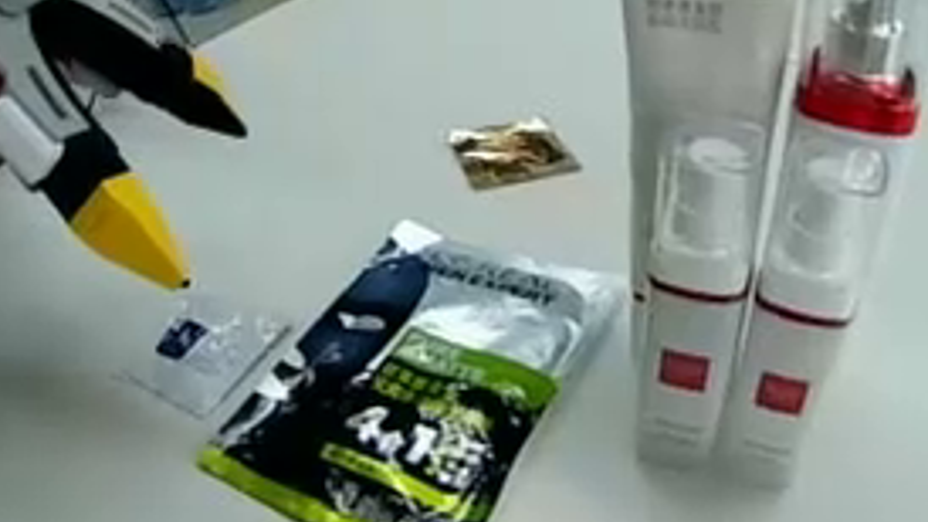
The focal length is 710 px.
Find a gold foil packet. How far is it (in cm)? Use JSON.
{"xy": [496, 157], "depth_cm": 41.3}
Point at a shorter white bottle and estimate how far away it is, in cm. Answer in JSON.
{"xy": [699, 262], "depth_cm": 18.0}
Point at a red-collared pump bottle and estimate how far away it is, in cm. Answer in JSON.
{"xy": [858, 106], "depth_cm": 17.6}
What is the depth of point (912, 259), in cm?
31.2
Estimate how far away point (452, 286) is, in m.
0.318
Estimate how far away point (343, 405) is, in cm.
26.6
